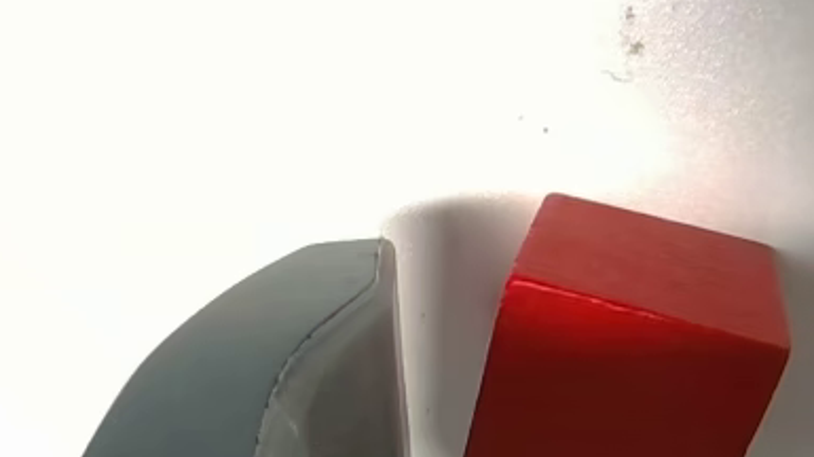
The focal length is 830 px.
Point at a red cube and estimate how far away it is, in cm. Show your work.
Pixel: (626, 369)
Endpoints: (493, 331), (767, 411)
Span in the image = sqrt((767 - 493)**2 + (411 - 331)**2) = 285 px
True span ~ 4.0 cm
Distance from the camera = focal length * true span / span in the image = 830 * 4.0 / 285 = 11.6 cm
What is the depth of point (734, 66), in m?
0.131
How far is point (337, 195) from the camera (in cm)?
16.5
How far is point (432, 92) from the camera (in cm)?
14.9
